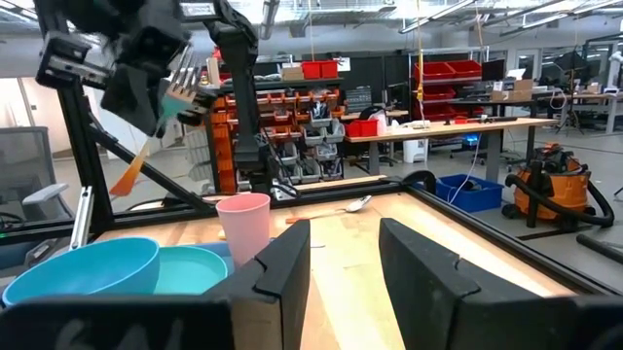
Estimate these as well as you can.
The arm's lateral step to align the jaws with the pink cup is 4.4 inches left.
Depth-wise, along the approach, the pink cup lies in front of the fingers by 12.0 inches.
